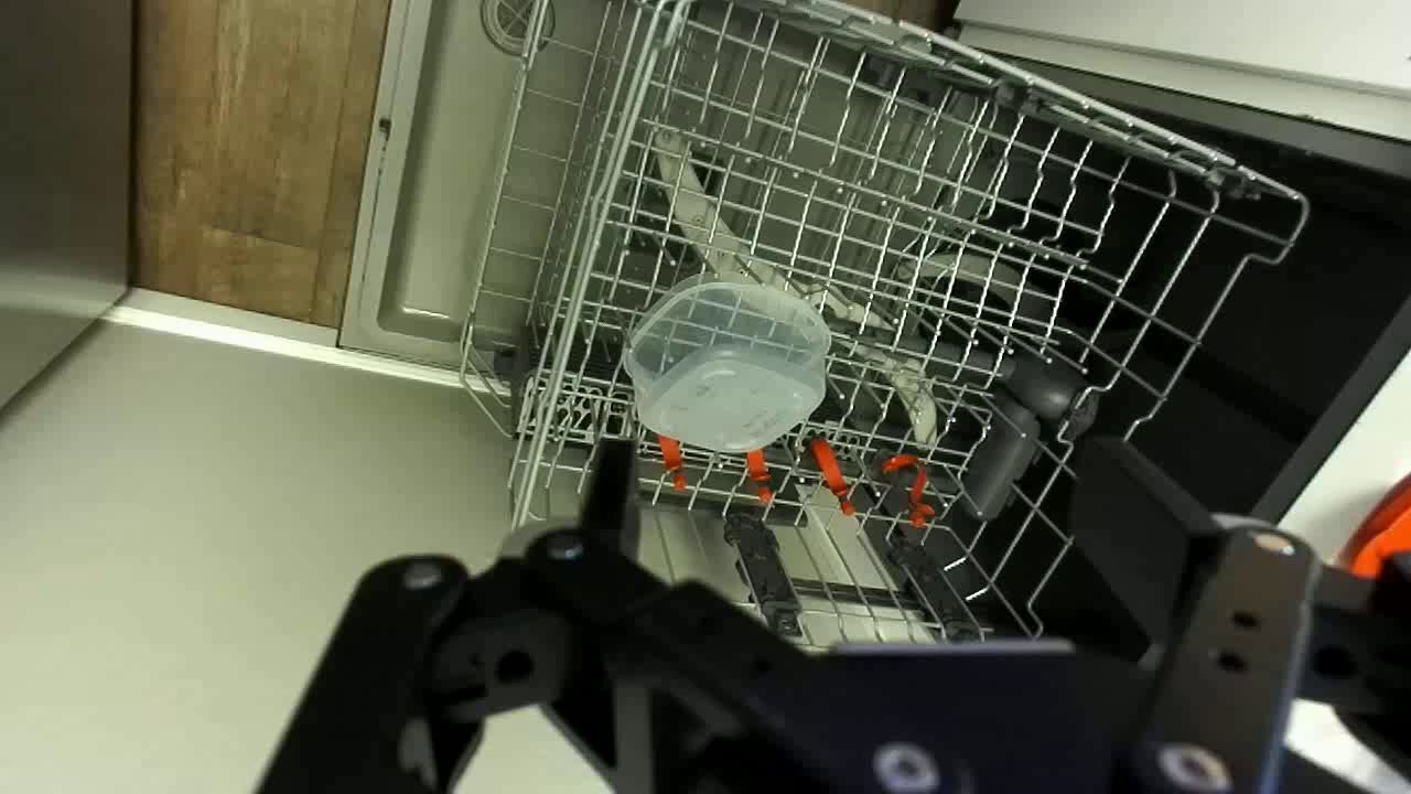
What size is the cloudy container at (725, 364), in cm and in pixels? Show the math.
True span ≈ 18.3 cm
Opposite edges: (625, 343), (826, 384)
Apparent span = √((826 - 625)² + (384 - 343)²) = 205 px
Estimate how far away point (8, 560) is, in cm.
70.9
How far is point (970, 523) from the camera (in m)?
0.958
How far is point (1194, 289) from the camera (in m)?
0.753
